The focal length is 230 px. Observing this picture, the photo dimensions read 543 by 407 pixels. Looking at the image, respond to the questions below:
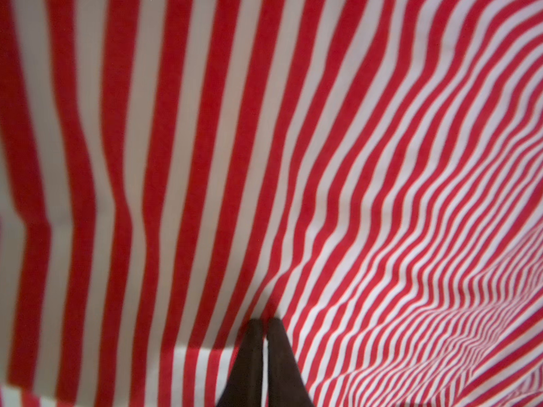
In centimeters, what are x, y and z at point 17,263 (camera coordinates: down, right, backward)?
(1.5, -6.7, -5.8)

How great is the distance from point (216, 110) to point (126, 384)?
100mm

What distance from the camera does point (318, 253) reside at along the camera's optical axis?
3.73 inches

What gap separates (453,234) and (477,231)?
0.017 m

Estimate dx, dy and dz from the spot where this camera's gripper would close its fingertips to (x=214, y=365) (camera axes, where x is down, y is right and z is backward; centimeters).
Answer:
(1.6, -2.2, -0.4)

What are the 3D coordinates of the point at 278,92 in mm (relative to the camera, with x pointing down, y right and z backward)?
(-30, 2, -65)

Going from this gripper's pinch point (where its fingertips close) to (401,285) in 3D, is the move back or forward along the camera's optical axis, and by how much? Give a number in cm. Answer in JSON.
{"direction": "forward", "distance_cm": 2.6}

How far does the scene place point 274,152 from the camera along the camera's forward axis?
71 millimetres

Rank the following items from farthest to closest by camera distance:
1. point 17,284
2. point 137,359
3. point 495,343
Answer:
1. point 495,343
2. point 137,359
3. point 17,284

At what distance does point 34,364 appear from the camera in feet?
0.227

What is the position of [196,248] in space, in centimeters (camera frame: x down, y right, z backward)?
(1.4, -2.5, -7.6)

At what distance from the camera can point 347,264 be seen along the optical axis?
10.2 cm

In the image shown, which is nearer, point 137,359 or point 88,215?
point 88,215

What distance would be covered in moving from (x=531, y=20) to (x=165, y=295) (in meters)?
0.151

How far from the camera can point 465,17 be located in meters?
0.071

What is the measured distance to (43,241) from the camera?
0.059 meters

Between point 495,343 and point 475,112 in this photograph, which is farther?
point 495,343

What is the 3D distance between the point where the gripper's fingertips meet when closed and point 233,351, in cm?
1.8

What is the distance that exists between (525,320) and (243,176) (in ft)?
0.862

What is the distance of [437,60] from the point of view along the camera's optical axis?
76 millimetres

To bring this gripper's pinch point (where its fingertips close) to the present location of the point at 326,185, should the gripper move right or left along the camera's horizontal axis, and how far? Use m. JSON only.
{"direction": "right", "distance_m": 0.023}

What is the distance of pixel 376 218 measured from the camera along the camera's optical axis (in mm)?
97

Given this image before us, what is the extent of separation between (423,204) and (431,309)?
0.247 feet

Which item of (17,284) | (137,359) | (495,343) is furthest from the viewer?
(495,343)

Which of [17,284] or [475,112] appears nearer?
[17,284]

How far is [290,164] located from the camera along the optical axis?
75mm

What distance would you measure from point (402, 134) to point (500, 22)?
0.138ft
